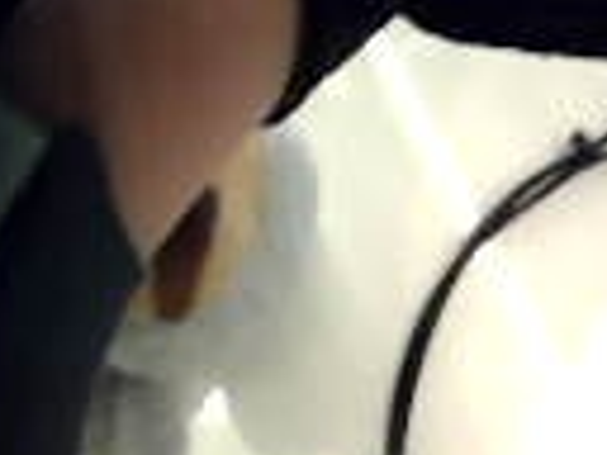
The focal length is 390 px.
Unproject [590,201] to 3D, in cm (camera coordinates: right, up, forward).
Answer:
(12.0, 1.7, 13.8)

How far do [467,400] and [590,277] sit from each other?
77 mm

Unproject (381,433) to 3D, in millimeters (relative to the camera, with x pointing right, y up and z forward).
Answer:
(25, -78, 134)

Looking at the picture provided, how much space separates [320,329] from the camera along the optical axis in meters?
0.14

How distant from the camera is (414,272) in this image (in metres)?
0.14

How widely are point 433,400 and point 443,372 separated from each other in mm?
12

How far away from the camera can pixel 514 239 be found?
141 mm

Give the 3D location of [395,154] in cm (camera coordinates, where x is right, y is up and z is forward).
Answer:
(3.4, 2.9, 15.1)

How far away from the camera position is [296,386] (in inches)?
5.60

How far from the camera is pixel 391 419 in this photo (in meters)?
0.13

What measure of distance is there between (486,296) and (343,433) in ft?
0.26

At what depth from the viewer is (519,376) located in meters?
0.13

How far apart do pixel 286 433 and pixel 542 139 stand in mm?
160

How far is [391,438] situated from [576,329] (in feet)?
0.30

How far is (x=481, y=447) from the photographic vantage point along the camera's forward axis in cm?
13.0

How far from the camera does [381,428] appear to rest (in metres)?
0.14

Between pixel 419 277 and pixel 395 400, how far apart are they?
4.7 cm

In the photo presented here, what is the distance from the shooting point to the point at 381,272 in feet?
0.47
